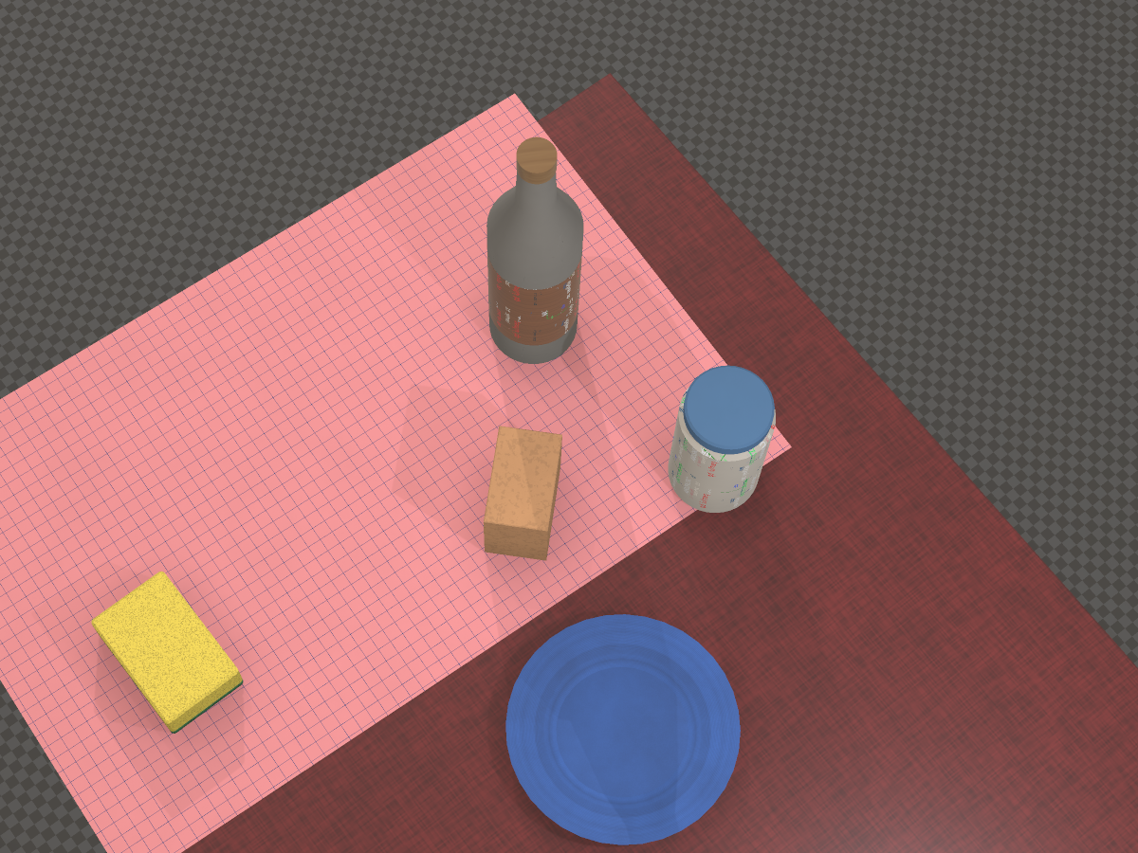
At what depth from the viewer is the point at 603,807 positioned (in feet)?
5.481

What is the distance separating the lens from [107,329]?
2.503 meters

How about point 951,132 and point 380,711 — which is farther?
point 951,132

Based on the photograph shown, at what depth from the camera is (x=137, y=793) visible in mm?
1674

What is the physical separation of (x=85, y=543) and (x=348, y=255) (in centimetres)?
33.7

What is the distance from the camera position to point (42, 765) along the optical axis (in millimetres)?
2313

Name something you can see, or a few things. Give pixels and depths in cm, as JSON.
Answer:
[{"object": "box", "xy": [523, 493], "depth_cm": 169.0}, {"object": "jar", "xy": [721, 439], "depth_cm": 163.5}]

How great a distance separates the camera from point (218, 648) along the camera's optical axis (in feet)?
5.513

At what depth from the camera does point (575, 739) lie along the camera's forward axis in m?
1.694

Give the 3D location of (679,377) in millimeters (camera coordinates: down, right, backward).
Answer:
(-42, 95, -1815)

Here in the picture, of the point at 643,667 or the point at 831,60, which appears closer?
the point at 643,667

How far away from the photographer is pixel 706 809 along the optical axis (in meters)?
1.662

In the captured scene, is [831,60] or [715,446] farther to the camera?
[831,60]

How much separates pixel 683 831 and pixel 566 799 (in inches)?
3.78

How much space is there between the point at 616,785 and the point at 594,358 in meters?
0.370

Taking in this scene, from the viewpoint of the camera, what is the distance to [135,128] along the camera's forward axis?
2.602 meters

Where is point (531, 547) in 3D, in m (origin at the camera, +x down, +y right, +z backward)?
(0.098, -0.030, -1.724)

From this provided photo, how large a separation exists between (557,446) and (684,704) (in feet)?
0.760
